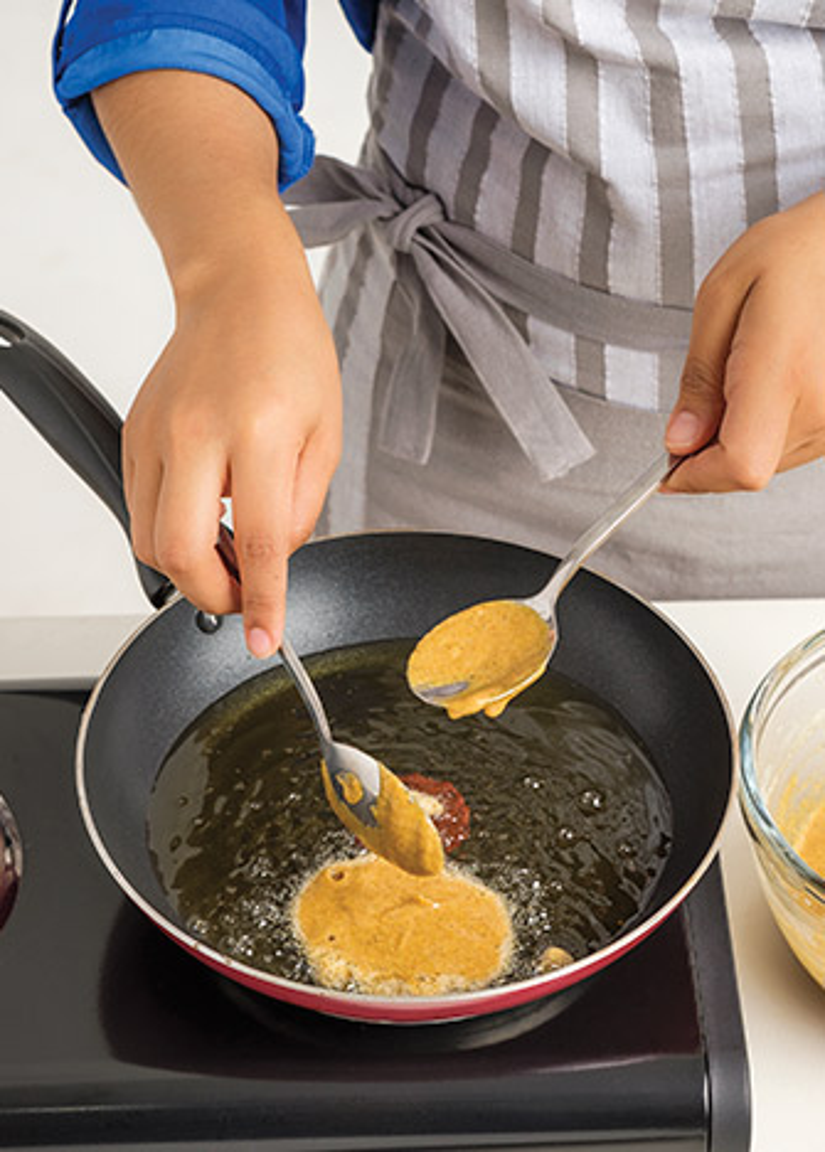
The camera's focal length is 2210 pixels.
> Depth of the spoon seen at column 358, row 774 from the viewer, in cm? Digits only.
80
